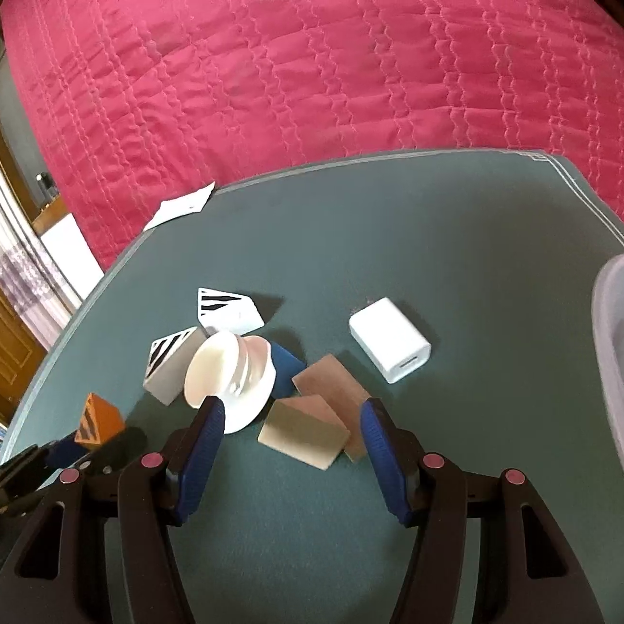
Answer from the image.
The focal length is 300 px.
Q: Taking x as the pixel column, increasing rightward, which object would argmax over x return: the orange block at (x=102, y=421) or the small plain wooden block at (x=302, y=427)?
A: the small plain wooden block
Q: If the arm picks up objects in order from the left of the image to the right, which does it grab first, the white charger cube at (x=398, y=349) or the small plain wooden block at (x=302, y=427)?
A: the small plain wooden block
Q: To move the orange block at (x=102, y=421) onto the spot of the white charger cube at (x=398, y=349) by the shortest path, which way does it go in the image, right or left?
A: right
